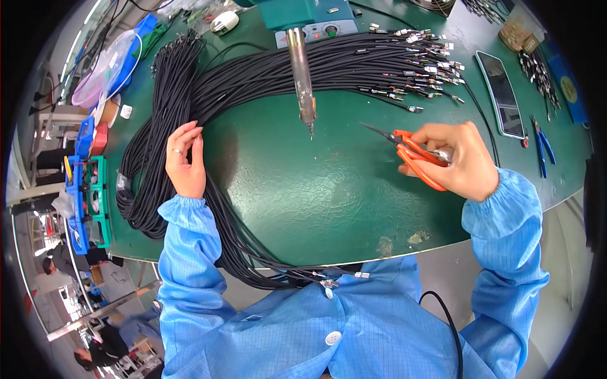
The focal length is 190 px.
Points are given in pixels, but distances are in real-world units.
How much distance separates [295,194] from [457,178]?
20.5cm

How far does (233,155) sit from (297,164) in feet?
0.35

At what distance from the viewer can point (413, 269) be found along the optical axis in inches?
16.01

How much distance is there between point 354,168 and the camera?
248mm

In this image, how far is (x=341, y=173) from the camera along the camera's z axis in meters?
0.25

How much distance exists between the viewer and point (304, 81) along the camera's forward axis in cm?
13.4

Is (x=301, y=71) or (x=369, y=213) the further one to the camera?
(x=369, y=213)

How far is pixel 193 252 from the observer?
252mm

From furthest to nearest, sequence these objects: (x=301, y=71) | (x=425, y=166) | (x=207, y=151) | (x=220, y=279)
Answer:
(x=220, y=279), (x=207, y=151), (x=425, y=166), (x=301, y=71)

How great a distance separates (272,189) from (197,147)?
13.6cm

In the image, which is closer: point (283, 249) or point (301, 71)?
point (301, 71)

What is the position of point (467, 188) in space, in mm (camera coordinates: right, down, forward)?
(155, -13, 134)

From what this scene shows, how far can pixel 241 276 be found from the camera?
1.007 feet

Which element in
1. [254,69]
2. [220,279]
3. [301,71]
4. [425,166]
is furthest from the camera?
[220,279]

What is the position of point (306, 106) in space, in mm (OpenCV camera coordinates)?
(2, -82, 151)

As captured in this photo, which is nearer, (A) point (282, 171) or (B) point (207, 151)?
(A) point (282, 171)

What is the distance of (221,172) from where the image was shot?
298 millimetres

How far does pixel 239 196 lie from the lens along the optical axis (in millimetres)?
290

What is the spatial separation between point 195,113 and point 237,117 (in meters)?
0.09

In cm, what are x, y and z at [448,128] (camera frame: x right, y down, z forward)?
(13.4, -6.8, 13.3)

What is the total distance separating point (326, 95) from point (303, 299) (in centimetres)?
29.8

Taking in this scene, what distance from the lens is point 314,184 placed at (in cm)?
26.2

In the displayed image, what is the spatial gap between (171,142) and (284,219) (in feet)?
0.69
